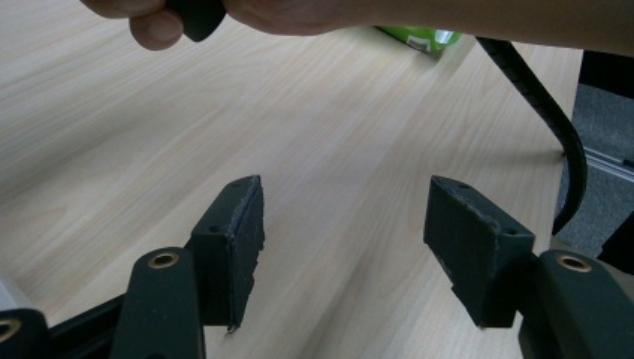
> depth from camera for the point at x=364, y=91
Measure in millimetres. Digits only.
258
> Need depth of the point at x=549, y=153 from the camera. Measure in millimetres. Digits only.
225
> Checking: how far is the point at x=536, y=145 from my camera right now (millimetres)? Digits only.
230
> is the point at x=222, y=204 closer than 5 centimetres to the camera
No.
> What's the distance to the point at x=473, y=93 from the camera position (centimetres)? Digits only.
26.4
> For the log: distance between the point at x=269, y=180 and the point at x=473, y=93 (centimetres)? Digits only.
18.4
